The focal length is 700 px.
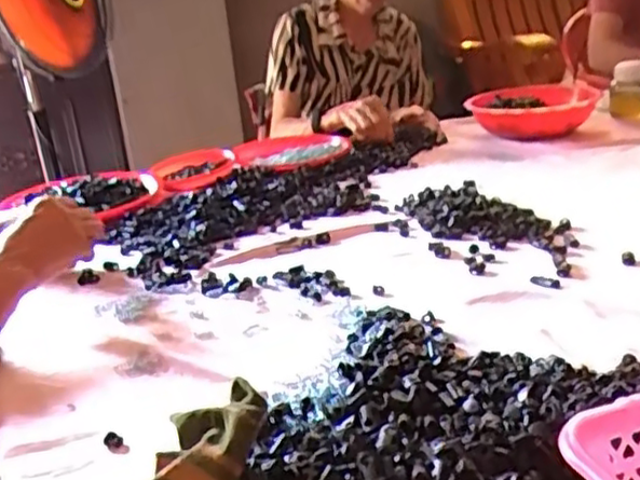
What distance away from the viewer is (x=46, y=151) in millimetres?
2176

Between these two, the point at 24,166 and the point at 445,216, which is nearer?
the point at 445,216

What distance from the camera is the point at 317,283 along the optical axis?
77.0 cm

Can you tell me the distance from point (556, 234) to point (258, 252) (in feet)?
1.19

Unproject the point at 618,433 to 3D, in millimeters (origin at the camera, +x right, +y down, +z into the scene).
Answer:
(168, 108, 395)

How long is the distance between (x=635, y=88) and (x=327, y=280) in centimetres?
90.1

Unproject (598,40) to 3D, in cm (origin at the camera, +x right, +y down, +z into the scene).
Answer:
(72.5, -52.0, 182.1)

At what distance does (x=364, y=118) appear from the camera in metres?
1.24

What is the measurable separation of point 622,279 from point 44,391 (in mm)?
575

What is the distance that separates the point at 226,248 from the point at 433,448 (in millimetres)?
507

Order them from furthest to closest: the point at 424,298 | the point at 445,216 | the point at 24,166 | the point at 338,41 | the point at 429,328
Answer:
the point at 24,166 > the point at 338,41 > the point at 445,216 > the point at 424,298 > the point at 429,328

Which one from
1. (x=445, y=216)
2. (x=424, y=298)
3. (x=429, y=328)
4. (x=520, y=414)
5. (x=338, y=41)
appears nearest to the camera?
(x=520, y=414)

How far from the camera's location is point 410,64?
1612 millimetres

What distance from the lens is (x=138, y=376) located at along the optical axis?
0.63m

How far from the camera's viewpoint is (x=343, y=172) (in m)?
1.16

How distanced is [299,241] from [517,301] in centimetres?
30.6

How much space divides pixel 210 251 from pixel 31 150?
5.038 feet

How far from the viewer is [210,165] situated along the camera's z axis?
1.21 m

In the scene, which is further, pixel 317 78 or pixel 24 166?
pixel 24 166

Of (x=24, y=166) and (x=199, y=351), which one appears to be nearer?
(x=199, y=351)

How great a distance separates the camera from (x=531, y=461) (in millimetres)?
442

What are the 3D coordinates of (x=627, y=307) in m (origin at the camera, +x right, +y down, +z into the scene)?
(0.294, 0.065, 0.671)

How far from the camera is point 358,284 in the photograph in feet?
2.49
